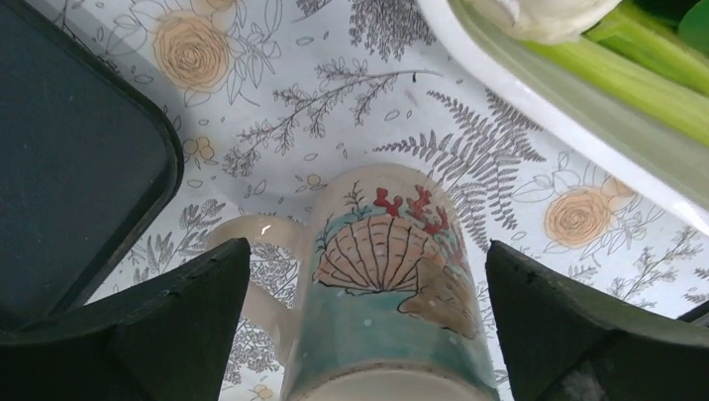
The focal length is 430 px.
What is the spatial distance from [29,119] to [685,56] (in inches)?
13.07

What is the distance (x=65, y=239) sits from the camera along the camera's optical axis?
0.274 m

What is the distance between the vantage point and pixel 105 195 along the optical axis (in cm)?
25.8

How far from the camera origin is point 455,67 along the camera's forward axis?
0.218 metres

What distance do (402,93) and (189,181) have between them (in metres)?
0.134

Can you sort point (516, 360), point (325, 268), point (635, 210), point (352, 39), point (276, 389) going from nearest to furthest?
point (516, 360)
point (325, 268)
point (352, 39)
point (635, 210)
point (276, 389)

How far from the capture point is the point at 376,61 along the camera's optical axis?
219 mm

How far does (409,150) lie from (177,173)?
12.5 centimetres

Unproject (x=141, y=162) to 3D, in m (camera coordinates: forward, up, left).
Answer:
(0.247, 0.022, 0.122)

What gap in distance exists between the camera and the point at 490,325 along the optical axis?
0.928 feet

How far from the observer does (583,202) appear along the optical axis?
0.247m

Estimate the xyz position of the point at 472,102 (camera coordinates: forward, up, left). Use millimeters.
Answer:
(225, 53, -64)

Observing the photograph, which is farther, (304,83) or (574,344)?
(304,83)

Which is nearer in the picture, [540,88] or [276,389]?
[540,88]

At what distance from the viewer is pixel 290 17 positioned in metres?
0.212

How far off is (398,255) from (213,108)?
13.6 centimetres

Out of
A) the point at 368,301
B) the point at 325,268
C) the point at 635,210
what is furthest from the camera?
the point at 635,210

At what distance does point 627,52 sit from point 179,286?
0.683 ft

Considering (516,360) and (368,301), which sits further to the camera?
(368,301)

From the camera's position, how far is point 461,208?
0.252 m

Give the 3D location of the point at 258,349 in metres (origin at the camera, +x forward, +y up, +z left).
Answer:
(0.308, -0.106, 0.068)

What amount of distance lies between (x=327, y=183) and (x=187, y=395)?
0.523 feet

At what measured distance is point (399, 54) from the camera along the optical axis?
0.711ft
